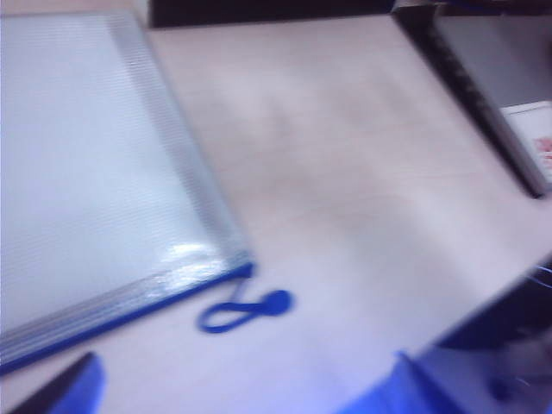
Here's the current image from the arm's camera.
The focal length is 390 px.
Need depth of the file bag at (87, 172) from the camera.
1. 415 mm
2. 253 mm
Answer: 2. 253 mm
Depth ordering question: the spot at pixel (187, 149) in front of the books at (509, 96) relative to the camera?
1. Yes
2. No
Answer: 1. Yes
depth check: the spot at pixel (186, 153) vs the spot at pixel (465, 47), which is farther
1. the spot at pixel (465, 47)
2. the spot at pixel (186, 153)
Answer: 1. the spot at pixel (465, 47)
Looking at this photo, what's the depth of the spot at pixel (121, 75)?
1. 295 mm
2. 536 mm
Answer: 1. 295 mm
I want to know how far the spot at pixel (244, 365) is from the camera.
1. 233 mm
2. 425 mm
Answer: 1. 233 mm
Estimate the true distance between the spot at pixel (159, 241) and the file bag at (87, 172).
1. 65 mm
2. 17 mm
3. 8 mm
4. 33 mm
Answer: 1. 65 mm
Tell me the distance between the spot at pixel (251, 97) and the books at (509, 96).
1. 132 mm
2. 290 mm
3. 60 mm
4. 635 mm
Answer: 2. 290 mm
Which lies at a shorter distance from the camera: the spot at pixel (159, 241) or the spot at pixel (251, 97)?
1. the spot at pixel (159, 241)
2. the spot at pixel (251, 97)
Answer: 1. the spot at pixel (159, 241)
